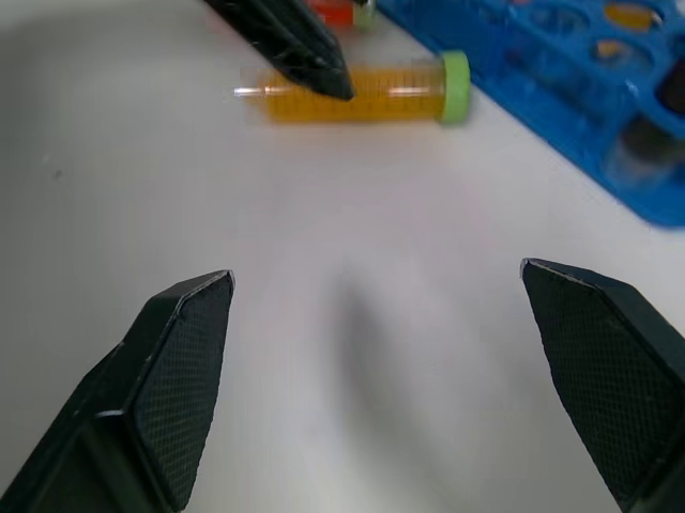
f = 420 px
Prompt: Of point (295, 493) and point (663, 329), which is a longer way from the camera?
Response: Point (295, 493).

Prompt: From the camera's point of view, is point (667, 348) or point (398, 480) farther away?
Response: Point (398, 480).

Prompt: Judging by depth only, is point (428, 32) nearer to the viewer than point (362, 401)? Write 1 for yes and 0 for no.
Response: 0

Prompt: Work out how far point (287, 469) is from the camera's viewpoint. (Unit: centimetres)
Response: 13 cm.

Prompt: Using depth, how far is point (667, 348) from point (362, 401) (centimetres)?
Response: 10 cm.

